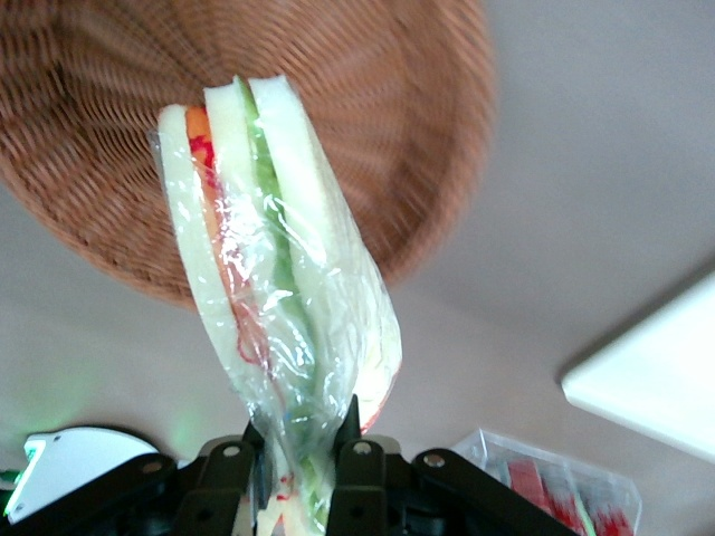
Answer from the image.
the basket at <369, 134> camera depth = 28 cm
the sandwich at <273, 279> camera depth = 12 cm
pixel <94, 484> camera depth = 10 cm
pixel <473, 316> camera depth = 41 cm
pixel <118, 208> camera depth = 30 cm
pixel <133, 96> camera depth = 26 cm
